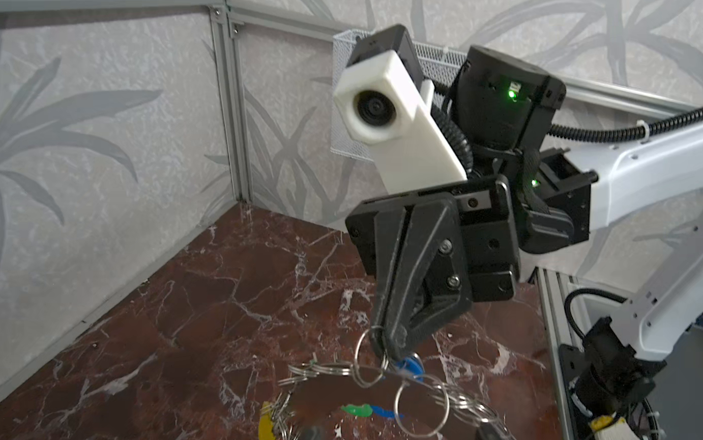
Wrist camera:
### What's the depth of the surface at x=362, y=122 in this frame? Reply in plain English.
The surface at x=362, y=122 sits about 18.1 cm away.

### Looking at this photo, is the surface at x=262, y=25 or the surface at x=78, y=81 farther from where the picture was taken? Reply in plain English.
My answer is the surface at x=262, y=25.

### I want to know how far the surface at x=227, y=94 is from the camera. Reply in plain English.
About 77.9 cm.

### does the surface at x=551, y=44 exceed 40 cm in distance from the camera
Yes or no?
Yes

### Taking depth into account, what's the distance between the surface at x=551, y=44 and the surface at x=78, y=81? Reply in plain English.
~69.8 cm

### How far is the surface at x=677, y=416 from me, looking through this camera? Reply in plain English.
Around 45.8 cm.

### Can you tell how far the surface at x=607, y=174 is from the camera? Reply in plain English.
Somewhere near 25.1 cm.

